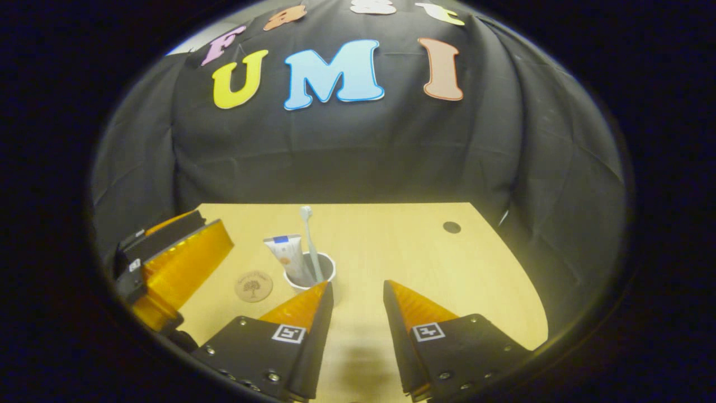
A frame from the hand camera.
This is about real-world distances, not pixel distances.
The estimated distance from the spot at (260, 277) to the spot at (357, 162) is 20 inches.
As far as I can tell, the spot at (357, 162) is 24 inches from the camera.
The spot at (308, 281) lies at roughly 9 inches from the camera.
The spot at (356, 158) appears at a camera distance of 24 inches.
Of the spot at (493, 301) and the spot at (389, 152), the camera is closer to the spot at (493, 301).
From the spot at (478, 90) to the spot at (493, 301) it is 28 inches.
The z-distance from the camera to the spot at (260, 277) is 12 inches.
